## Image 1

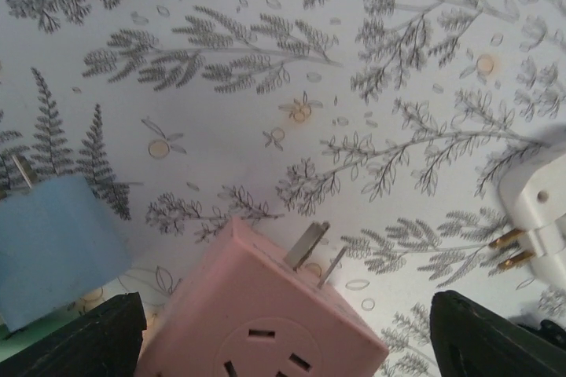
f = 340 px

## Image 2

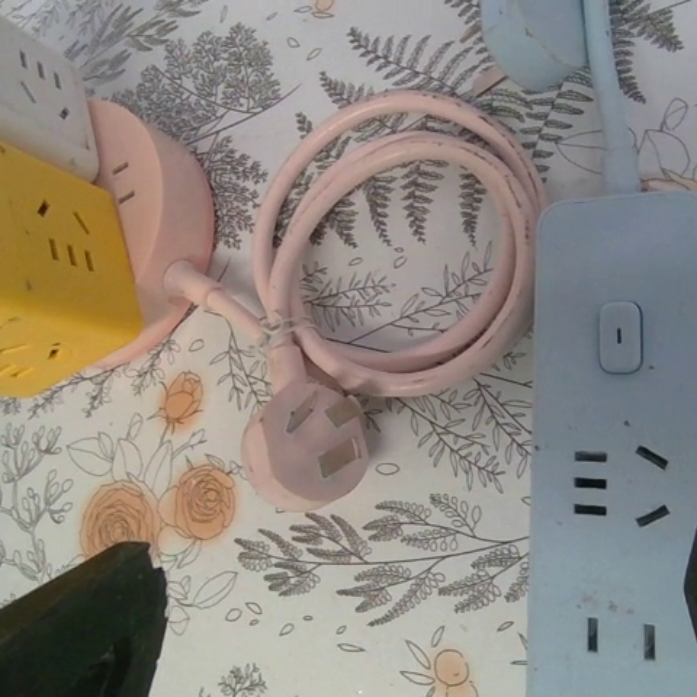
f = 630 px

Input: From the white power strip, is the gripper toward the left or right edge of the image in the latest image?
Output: left
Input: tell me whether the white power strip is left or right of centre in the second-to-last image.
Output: right
